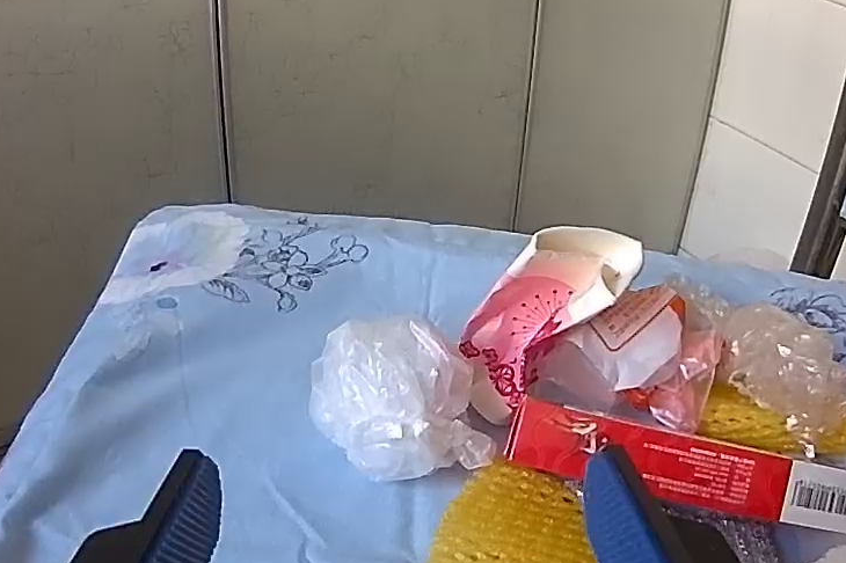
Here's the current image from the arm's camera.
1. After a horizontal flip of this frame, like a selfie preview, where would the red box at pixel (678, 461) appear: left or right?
left
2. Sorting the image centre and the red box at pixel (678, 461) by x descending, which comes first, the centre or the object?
the object
